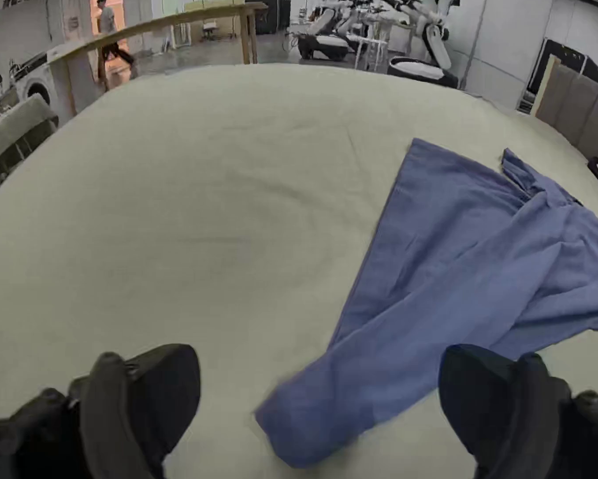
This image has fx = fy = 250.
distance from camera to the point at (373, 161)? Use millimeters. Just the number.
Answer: 330
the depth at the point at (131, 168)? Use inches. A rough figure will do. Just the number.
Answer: 13
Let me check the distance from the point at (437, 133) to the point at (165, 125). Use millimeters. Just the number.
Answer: 541
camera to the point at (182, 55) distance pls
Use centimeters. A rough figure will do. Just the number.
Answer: 398
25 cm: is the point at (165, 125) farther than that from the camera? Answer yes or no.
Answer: yes
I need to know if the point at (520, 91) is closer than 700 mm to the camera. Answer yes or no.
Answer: no
